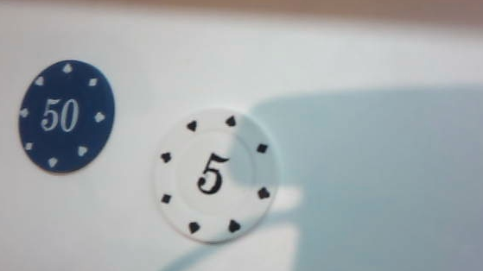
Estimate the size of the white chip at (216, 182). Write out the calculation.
Real size ≈ 3.9 cm
Opposite edges: (216, 110), (216, 242)
Size in pixels = 242 − 110 = 132 px
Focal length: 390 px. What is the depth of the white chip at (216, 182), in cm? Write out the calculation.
Distance from the camera = focal length × real size / size in pixels = 390 × 3.9 / 132 = 11.5 cm
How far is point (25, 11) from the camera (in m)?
0.148
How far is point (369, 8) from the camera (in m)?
0.105
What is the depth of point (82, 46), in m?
0.137
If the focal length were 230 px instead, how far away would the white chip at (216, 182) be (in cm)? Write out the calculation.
Distance from the camera = focal length × real size / size in pixels = 230 × 3.9 / 132 = 6.8 cm
